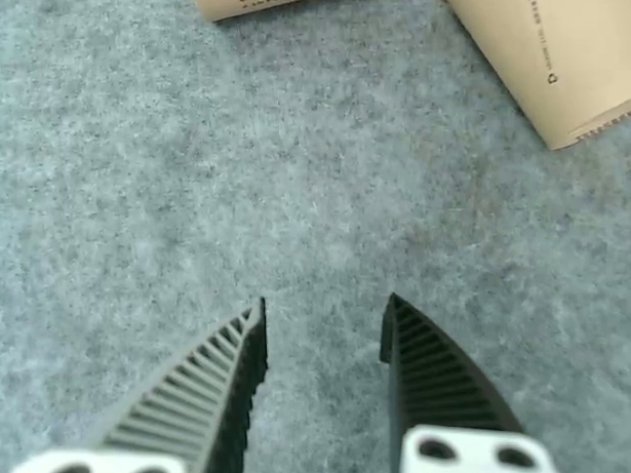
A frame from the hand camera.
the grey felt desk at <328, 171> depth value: 0.184 meters
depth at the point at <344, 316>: 0.169 meters
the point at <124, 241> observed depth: 0.177 meters
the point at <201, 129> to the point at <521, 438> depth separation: 0.113 meters
